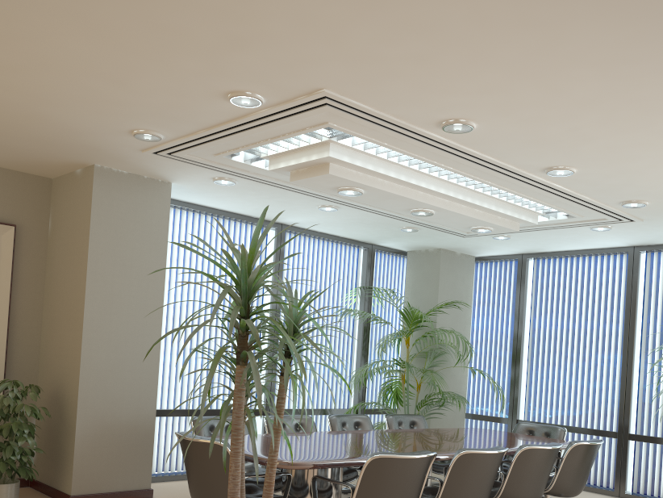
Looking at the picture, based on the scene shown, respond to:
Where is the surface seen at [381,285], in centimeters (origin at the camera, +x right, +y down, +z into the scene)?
(72, 52, 1016)

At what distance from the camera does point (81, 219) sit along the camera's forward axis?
650cm

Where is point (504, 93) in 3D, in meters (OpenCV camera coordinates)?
(0.99, -0.88, 4.27)

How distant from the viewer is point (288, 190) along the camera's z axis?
695cm

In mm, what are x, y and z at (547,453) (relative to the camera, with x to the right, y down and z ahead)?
(1780, 1675, 5744)

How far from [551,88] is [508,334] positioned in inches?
248

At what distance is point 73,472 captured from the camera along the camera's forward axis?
19.8 ft

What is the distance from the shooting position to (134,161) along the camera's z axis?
6.26 meters

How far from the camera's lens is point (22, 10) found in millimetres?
3583

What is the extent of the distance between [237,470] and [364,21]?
7.01 ft

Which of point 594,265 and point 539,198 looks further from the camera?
point 594,265

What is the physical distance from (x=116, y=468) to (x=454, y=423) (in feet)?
16.9

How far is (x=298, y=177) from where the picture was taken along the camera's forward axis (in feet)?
19.0

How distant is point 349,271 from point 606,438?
153 inches

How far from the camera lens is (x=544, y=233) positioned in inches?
329

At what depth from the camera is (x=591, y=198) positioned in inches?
260

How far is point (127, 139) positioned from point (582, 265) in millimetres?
6238

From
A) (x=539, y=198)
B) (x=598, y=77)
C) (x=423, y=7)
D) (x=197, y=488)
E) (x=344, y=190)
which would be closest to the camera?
(x=423, y=7)

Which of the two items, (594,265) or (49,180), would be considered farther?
(594,265)

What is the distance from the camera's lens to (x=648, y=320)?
866cm

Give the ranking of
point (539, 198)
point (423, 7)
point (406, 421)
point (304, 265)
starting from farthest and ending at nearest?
point (304, 265)
point (406, 421)
point (539, 198)
point (423, 7)

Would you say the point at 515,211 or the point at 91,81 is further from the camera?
the point at 515,211

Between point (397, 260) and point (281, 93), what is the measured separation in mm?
6108
